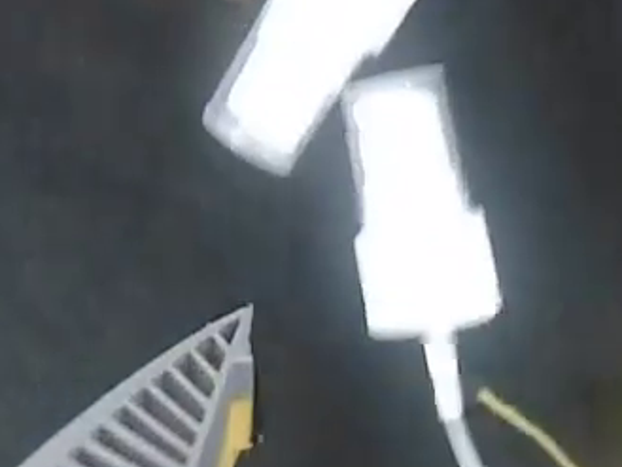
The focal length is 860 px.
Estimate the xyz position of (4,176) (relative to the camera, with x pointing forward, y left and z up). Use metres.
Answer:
(0.163, 0.057, 0.011)

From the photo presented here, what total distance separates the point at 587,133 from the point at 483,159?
0.065 feet

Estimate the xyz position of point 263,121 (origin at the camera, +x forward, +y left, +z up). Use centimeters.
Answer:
(15.7, 0.9, 2.0)

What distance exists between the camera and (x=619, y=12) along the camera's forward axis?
15.7 centimetres

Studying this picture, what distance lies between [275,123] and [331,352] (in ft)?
0.146

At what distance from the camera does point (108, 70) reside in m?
0.160

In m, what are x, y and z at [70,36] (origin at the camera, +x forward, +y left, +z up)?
(0.159, 0.044, 0.036)

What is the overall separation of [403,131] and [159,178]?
4.6 centimetres

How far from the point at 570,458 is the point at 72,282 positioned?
0.329 feet

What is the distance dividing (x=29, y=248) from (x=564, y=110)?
0.103m

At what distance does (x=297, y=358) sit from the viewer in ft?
0.539

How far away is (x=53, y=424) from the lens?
16.9 centimetres

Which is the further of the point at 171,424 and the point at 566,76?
the point at 566,76

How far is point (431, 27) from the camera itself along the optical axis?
0.156m

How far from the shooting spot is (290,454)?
0.167 metres

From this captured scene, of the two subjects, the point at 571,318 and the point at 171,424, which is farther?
the point at 571,318

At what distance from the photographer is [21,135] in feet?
0.532

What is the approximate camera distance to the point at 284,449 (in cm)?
16.7

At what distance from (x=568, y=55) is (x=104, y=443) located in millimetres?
106

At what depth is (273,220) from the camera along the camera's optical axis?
161 mm
